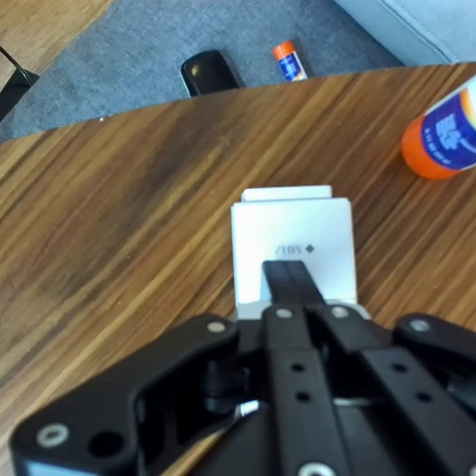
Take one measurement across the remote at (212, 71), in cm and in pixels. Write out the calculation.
Real span ≈ 6.3 cm
Endpoints: (183, 77), (229, 68)
Span in the image = √((229 - 183)² + (77 - 68)²) = 47 px
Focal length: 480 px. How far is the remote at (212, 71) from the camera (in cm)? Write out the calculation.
Distance = focal length × real span / span in the image = 480 × 6.3 / 47 = 64.3 cm
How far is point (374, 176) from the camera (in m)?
0.193
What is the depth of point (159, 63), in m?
0.685
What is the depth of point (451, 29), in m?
0.561
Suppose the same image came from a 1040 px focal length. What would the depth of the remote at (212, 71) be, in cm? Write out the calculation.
Distance = focal length × real span / span in the image = 1040 × 6.3 / 47 = 139.4 cm
